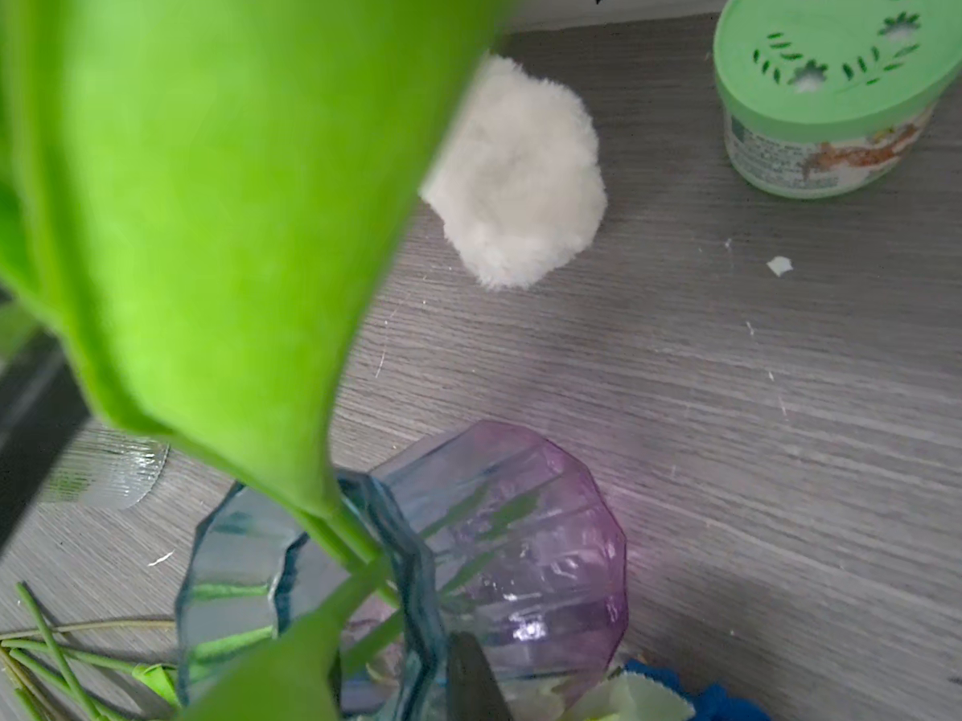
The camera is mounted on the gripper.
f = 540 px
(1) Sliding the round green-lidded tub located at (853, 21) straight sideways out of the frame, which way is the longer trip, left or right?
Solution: left
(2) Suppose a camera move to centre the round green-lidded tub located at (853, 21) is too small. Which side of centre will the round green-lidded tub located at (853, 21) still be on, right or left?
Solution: right
